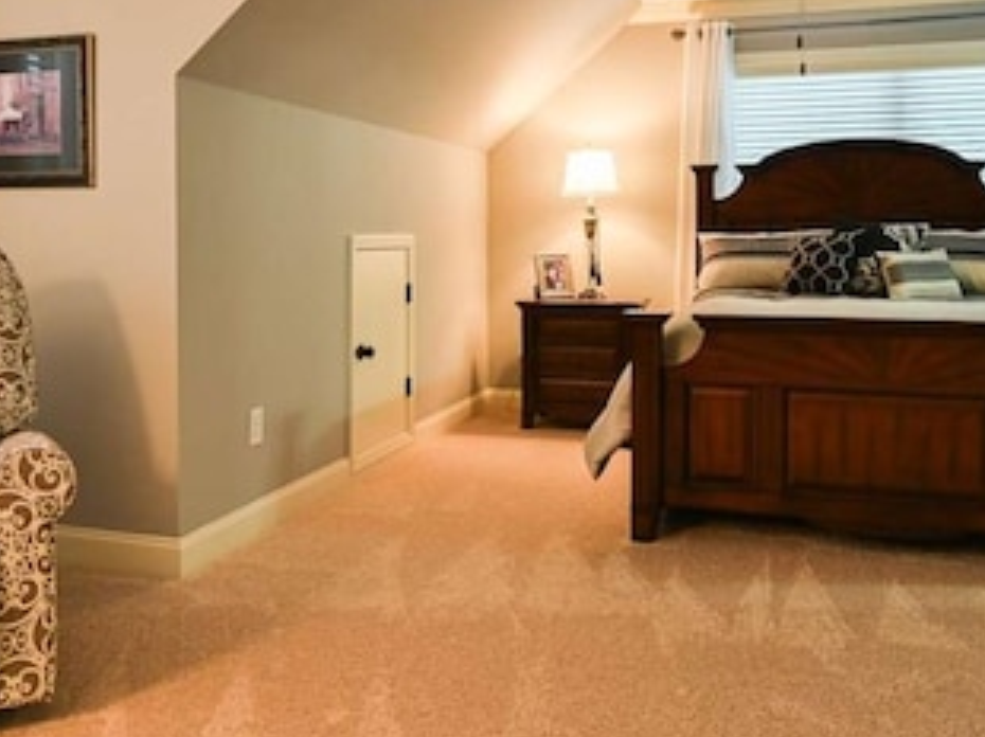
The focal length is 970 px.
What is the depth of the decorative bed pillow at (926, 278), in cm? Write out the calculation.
Edges: (882, 277), (956, 275)
Actual size: about 31.7 cm
Size in the image = sqrt((956 - 882)^2 + (277 - 275)^2) = 74 px
Depth = focal length * actual size / size in the image = 970 * 31.7 / 74 = 415.5 cm
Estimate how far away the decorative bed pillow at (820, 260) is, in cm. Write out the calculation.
Edges: (790, 261), (855, 261)
Actual size: about 29.2 cm
Size in the image = 855 - 790 = 65 px
Depth = focal length * actual size / size in the image = 970 * 29.2 / 65 = 435.8 cm
